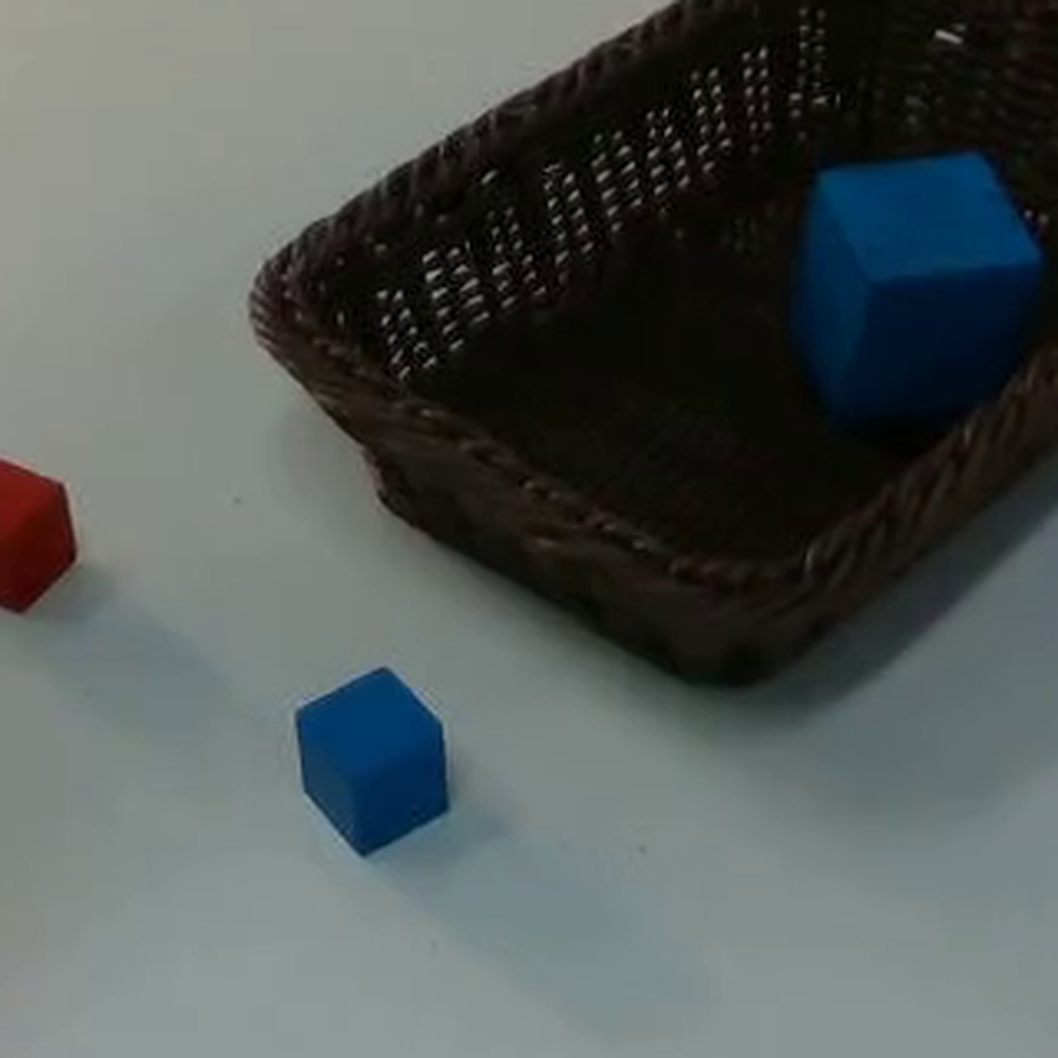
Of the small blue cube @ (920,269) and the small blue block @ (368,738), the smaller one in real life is the small blue block.
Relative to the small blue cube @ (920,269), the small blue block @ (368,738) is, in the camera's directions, 14.8cm to the left, 12.7cm down and 5.4cm back.
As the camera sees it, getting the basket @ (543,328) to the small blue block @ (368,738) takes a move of 5.4cm to the left, 12.9cm down and 13.0cm back.
